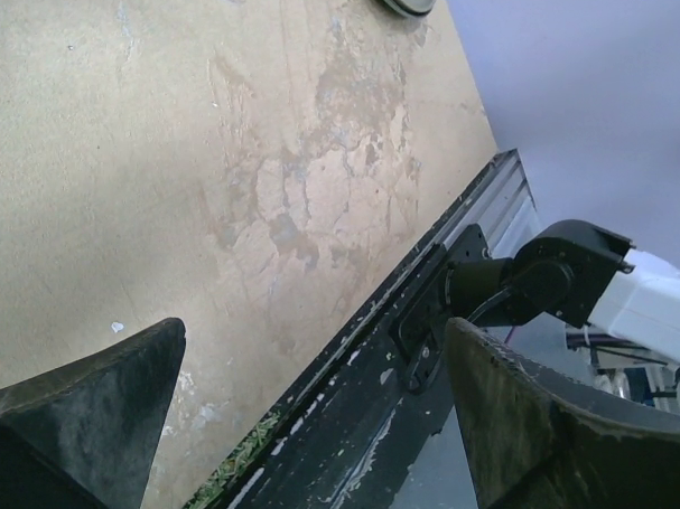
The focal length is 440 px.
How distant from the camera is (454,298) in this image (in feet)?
1.318

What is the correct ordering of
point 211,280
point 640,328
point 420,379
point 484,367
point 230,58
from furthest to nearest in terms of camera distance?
point 420,379 → point 640,328 → point 230,58 → point 211,280 → point 484,367

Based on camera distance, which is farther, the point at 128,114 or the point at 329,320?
the point at 329,320

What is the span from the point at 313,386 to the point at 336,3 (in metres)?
0.315

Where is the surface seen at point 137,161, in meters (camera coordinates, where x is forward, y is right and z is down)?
(0.229, -0.107, -0.049)

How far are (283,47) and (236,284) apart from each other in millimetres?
181

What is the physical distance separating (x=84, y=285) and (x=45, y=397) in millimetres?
140

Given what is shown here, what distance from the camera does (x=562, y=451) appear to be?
7.3cm

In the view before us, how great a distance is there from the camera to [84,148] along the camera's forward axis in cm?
21.0

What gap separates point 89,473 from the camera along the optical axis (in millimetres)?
89

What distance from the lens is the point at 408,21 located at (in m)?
0.459

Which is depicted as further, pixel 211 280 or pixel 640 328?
pixel 640 328

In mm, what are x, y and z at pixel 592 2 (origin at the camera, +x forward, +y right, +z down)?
(493, 287, -287)

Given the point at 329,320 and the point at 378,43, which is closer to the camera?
the point at 329,320

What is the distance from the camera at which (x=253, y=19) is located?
0.302 meters

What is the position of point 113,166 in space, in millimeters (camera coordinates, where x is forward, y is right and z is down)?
(219, -115, -45)

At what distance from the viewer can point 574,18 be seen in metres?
0.508

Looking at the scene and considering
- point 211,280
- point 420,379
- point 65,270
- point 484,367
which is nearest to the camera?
point 484,367

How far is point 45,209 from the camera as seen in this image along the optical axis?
0.639 ft

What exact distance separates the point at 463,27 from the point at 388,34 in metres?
0.201

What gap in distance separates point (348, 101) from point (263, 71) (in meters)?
0.089

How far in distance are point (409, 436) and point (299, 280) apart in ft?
0.538

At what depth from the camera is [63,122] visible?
0.205 m
